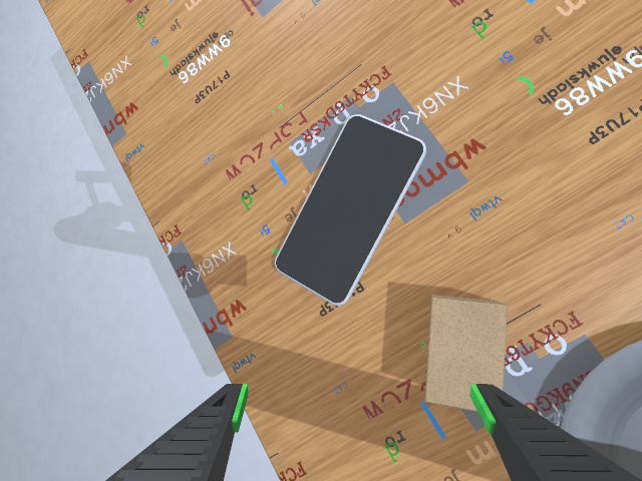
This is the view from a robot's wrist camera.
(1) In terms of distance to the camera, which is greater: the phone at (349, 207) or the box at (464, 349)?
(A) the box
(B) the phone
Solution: B
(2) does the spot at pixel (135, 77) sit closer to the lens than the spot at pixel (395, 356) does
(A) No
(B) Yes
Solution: A
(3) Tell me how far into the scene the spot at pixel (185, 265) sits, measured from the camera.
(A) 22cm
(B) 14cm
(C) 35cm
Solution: C
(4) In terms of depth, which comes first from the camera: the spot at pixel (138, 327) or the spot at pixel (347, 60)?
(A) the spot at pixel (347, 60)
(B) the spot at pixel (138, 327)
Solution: A
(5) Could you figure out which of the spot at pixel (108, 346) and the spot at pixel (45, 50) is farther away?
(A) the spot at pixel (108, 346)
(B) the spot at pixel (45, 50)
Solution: B
